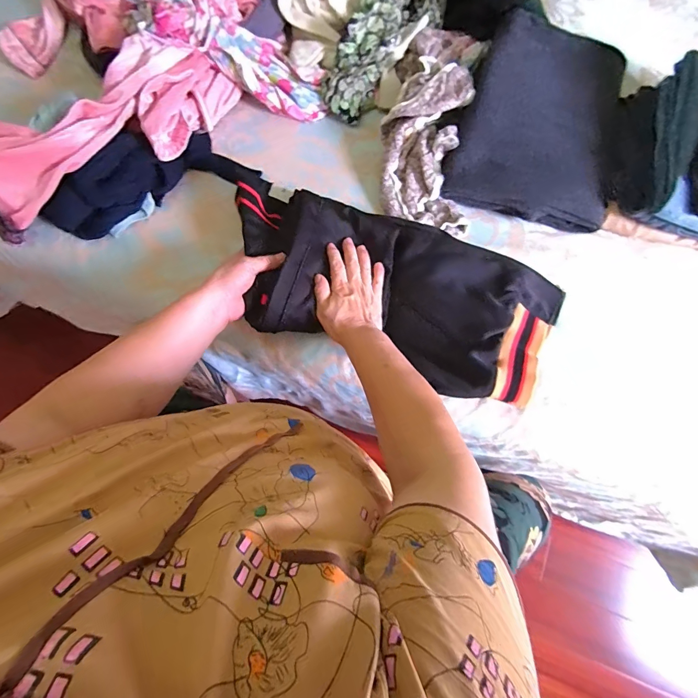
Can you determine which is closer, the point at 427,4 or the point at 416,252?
the point at 416,252

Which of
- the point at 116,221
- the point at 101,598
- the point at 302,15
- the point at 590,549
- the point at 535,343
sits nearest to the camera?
the point at 101,598

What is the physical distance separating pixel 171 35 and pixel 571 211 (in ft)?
2.30

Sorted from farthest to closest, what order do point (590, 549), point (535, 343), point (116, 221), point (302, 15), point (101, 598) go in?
point (590, 549) → point (302, 15) → point (116, 221) → point (535, 343) → point (101, 598)

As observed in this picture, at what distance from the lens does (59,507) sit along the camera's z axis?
8.35 inches

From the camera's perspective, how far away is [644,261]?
1.978 ft

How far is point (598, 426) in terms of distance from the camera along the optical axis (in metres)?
0.53

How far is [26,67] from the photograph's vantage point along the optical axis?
2.329 ft

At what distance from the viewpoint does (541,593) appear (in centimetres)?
112.6

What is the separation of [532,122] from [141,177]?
63.9 centimetres

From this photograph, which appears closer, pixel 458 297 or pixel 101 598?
pixel 101 598

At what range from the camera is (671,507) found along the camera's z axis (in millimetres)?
528

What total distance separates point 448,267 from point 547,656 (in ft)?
3.77

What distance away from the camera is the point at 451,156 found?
1.966ft

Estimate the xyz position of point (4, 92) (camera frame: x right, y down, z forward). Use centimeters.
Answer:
(-63.9, -47.5, 67.9)

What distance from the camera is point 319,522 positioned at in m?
0.23

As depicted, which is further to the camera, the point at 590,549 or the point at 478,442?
the point at 590,549

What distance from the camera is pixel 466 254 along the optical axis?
1.825 ft

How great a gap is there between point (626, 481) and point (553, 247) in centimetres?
36.7

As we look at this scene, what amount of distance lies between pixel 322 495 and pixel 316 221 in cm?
41.2

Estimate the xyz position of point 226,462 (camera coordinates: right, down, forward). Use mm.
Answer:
(-91, 85, 274)

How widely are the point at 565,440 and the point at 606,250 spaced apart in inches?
12.71

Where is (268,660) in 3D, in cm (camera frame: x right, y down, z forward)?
(-3.4, 13.1, 15.4)
